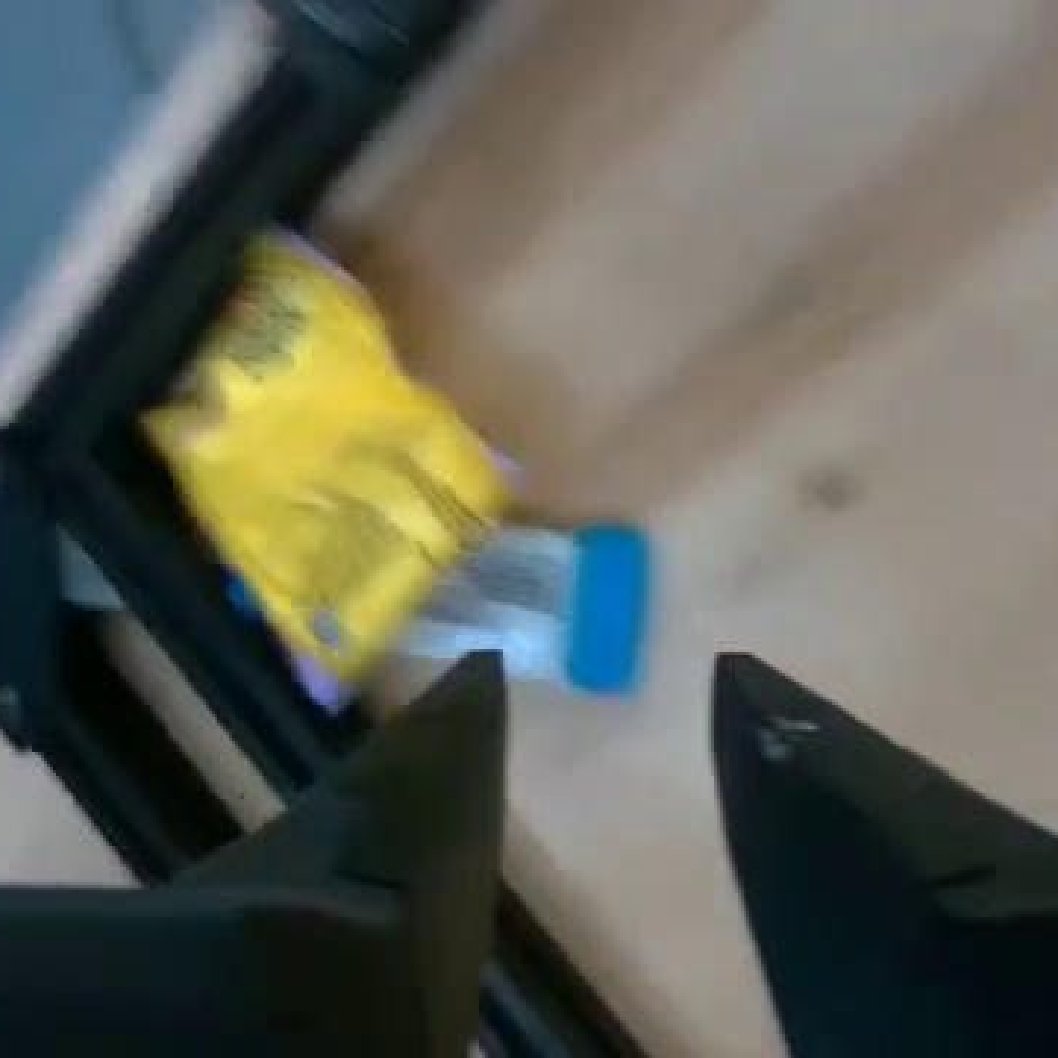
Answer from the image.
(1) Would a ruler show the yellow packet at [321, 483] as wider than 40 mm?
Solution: Yes.
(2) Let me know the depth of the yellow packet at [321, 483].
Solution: 19.4 cm.
